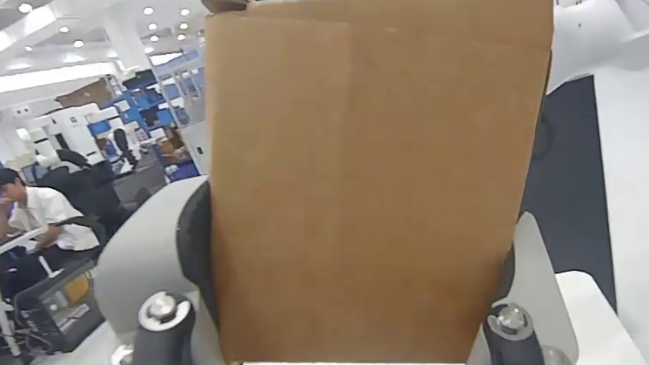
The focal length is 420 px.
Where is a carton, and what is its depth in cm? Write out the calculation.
Location: (371, 168)
Opposite edges: (209, 183), (527, 173)
Span in pixels = sqrt((527 - 209)**2 + (183 - 173)**2) = 318 px
Real span ~ 7.9 cm
Distance from the camera = focal length * real span / span in pixels = 420 * 7.9 / 318 = 10.4 cm
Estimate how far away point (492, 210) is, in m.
0.105
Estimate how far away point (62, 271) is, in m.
2.675
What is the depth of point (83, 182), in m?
3.650
